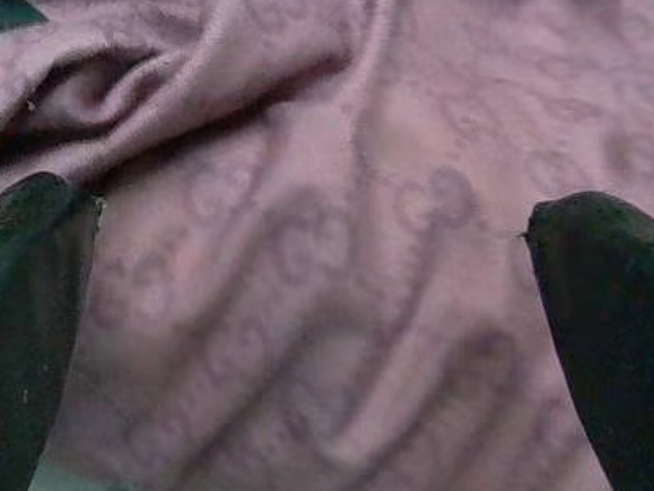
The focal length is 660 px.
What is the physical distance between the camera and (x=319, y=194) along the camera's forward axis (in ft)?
0.396

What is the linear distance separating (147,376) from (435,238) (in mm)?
59

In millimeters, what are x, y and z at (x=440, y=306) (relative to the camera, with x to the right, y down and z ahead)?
(21, 11, 128)

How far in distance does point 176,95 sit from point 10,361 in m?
0.055

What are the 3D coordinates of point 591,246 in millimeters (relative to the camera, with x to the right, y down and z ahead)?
(34, 0, 89)

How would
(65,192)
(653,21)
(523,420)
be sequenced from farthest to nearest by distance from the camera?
(653,21) > (523,420) > (65,192)

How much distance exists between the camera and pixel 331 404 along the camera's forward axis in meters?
0.124

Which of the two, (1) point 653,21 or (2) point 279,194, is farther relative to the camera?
(1) point 653,21

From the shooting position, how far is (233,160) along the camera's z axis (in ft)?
0.389

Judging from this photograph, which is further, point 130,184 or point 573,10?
point 573,10

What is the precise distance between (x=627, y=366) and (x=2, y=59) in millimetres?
104

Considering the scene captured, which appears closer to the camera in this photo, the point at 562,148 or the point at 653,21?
the point at 562,148

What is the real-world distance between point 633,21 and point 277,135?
7.85 inches

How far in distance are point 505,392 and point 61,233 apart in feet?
0.292

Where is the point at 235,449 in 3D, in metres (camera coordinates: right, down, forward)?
(-0.018, 0.038, 0.128)

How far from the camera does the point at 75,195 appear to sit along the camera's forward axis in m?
0.088

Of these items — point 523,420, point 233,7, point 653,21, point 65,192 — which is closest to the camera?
point 65,192

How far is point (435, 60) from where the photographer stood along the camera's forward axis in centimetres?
15.7

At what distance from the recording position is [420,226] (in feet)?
0.424

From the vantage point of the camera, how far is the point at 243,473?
5.14 inches

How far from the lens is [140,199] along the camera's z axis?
114mm

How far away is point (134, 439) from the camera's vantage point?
0.124 m

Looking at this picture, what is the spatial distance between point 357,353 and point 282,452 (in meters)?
0.024
